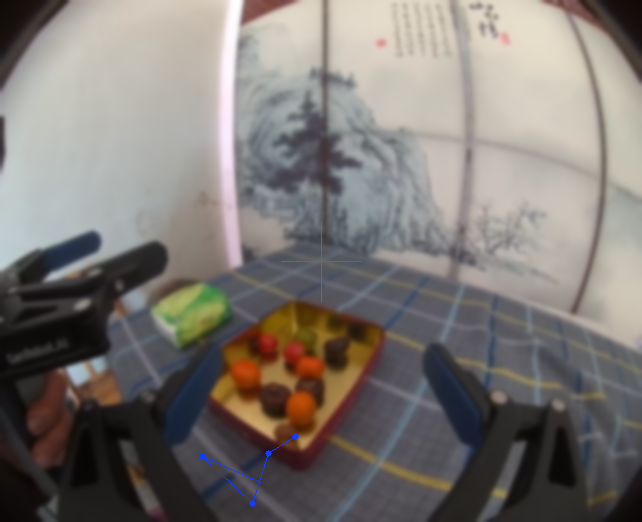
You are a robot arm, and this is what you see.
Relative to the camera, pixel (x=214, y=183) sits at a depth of 1084 millimeters.
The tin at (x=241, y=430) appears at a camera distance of 217 millimeters.
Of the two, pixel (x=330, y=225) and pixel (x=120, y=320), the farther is pixel (x=330, y=225).
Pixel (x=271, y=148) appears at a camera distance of 928 millimeters.
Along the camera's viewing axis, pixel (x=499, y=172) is 565 millimeters out.
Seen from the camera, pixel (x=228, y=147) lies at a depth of 1030 millimeters.
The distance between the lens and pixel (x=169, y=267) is 994 millimeters.
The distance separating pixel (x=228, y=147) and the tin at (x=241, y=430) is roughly 1178 millimeters.
